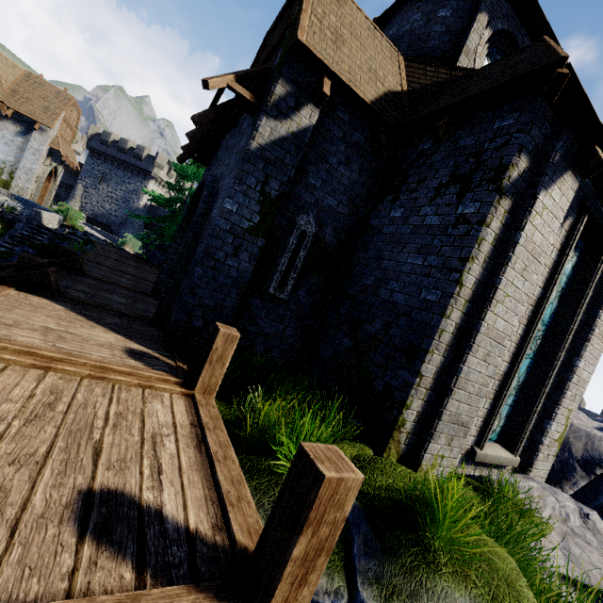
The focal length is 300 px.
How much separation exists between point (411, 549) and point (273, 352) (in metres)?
4.37

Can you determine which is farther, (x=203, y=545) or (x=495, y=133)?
(x=495, y=133)

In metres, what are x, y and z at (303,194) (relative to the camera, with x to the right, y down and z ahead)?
(0.05, -2.24, 6.31)

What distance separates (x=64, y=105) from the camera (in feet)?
74.5

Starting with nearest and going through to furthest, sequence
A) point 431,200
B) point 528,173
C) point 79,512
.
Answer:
point 79,512 → point 528,173 → point 431,200

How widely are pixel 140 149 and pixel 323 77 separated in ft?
148

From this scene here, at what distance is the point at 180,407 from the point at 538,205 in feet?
19.8

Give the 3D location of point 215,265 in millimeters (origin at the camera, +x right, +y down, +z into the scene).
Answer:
(-1603, -674, 5605)

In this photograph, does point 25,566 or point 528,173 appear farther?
point 528,173

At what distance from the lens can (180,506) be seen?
2.53m

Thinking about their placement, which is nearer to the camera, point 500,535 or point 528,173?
point 500,535

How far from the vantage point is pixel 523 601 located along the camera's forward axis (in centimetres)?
280

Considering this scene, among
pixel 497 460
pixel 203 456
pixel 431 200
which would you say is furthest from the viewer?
pixel 497 460

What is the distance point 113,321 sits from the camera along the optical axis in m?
5.81

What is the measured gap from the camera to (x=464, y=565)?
2988 millimetres

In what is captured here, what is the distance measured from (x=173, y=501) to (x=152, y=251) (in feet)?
60.4

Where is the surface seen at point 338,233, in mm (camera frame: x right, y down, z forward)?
(849, -1559, 6879)

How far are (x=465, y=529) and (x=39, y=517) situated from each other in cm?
394

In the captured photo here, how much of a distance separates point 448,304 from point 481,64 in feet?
29.1

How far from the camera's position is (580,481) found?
714cm

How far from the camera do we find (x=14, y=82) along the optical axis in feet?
69.4

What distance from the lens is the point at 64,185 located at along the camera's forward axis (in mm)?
45250

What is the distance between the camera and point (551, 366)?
6.30 m
